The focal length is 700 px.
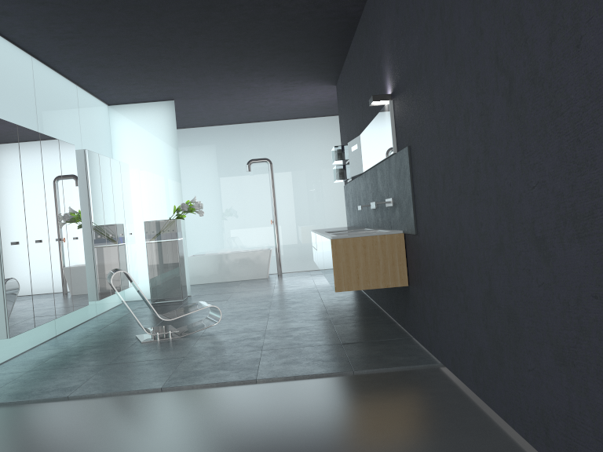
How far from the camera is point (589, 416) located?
2857mm

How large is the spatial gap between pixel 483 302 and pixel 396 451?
3.59 ft

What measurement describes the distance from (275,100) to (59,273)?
718cm

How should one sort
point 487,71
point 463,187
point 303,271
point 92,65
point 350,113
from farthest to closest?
point 303,271 → point 350,113 → point 92,65 → point 463,187 → point 487,71

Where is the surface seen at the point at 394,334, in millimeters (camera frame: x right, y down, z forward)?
(970, 1134, 7270)

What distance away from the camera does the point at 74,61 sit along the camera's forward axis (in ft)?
32.2

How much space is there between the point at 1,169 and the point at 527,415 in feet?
18.3

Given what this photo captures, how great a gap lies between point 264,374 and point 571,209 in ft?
11.8

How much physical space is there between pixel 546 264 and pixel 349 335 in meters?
4.42

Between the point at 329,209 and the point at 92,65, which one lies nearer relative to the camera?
the point at 92,65

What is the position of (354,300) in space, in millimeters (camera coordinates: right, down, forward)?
(793, 1122, 10426)

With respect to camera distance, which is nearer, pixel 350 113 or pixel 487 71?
pixel 487 71

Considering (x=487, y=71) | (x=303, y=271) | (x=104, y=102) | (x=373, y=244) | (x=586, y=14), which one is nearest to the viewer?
(x=586, y=14)

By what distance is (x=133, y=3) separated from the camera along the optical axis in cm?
757

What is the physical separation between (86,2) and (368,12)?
317cm

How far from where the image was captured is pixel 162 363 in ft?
22.2

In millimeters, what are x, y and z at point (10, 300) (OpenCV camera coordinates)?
(-2906, 749, 6938)

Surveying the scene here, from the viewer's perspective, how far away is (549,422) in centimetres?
333

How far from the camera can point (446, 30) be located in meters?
4.62

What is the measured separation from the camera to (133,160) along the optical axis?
13295mm

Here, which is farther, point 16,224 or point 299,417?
point 16,224

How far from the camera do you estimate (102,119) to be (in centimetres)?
1276

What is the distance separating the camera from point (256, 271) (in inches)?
630
